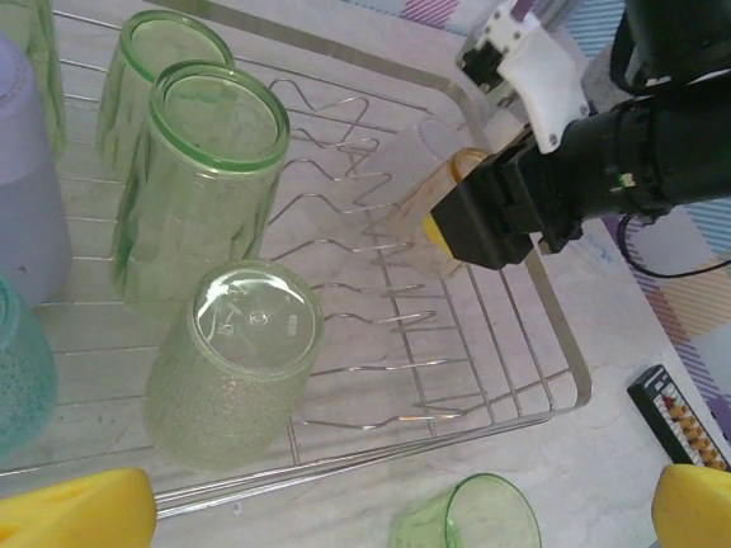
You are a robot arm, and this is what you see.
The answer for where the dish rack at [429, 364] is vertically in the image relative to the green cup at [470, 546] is up.
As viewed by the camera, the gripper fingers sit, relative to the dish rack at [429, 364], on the left.
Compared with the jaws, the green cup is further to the right in the image.
